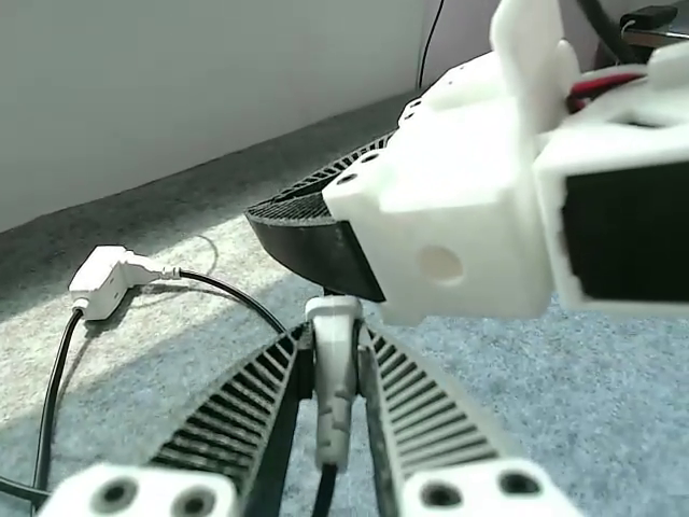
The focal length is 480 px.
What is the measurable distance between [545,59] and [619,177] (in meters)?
0.045

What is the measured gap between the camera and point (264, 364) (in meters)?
0.112

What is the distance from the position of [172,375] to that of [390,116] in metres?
0.433

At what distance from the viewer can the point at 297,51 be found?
519mm

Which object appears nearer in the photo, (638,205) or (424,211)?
(638,205)

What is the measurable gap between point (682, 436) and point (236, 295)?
0.843 ft

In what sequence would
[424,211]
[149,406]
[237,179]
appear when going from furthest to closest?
[237,179], [149,406], [424,211]

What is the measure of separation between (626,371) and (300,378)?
0.720ft

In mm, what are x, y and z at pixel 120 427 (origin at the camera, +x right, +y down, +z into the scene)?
(-113, 85, 247)

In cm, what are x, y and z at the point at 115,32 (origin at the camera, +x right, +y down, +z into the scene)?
(-18.5, -18.3, 39.6)

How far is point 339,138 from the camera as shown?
0.551m

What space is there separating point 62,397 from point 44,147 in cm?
23.3

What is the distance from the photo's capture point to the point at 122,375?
10.85 inches

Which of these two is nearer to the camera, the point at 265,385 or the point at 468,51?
the point at 265,385

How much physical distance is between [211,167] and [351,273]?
16.38 inches

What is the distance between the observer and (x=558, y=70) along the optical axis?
4.41 inches

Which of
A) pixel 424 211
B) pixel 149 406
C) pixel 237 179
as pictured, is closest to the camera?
pixel 424 211

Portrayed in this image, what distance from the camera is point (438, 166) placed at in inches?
4.05

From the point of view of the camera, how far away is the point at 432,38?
0.641 metres

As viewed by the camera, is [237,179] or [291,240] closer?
[291,240]

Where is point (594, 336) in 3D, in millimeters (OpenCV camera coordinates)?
(146, 45, 285)

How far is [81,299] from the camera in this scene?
30.0 cm

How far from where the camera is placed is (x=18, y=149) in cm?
38.6
